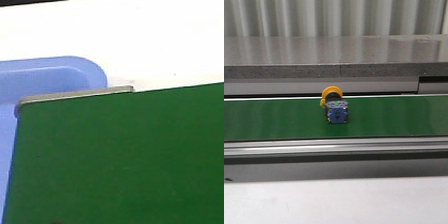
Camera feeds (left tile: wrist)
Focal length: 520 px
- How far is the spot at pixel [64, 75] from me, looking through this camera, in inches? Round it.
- 17 inches
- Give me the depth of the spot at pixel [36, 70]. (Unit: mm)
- 428 millimeters
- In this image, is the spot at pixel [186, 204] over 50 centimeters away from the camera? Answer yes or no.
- no
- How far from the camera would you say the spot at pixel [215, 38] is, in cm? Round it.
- 45 centimeters
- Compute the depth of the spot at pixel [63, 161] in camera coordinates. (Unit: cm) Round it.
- 32 centimeters
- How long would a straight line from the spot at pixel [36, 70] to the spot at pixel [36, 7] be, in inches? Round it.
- 4 inches
